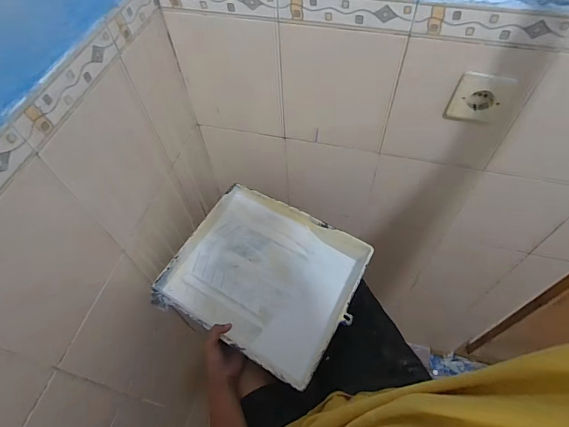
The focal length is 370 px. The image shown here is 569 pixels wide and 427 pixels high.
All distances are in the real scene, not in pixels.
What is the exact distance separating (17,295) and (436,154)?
0.682m

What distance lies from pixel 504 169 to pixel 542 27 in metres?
0.434

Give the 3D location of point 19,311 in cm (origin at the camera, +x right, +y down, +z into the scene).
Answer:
(-32.0, 11.9, 44.2)

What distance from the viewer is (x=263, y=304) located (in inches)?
27.95

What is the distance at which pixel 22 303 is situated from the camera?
443mm

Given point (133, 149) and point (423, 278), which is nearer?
point (133, 149)

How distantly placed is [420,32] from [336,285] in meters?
0.462

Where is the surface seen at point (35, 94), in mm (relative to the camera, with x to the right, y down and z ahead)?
(-281, -134, 414)

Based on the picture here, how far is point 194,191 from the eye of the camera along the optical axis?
84.0 cm

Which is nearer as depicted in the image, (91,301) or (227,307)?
(91,301)

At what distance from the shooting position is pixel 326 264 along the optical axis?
74.3 centimetres

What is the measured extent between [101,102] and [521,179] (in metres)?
0.857

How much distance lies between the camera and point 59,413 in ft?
1.801

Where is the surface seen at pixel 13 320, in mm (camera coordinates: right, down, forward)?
(-322, 128, 436)

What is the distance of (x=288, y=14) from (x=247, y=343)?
558 mm

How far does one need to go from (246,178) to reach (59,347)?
0.625 metres

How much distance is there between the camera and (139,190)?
638 mm

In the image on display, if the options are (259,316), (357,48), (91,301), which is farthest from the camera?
(259,316)

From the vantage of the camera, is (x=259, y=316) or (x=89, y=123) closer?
(x=89, y=123)

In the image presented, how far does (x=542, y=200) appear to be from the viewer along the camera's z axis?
2.671 ft

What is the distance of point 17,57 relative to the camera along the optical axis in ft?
1.266

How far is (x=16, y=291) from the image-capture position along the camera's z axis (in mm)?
433

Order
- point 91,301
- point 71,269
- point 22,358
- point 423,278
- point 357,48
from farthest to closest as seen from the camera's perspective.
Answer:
point 423,278
point 357,48
point 91,301
point 71,269
point 22,358
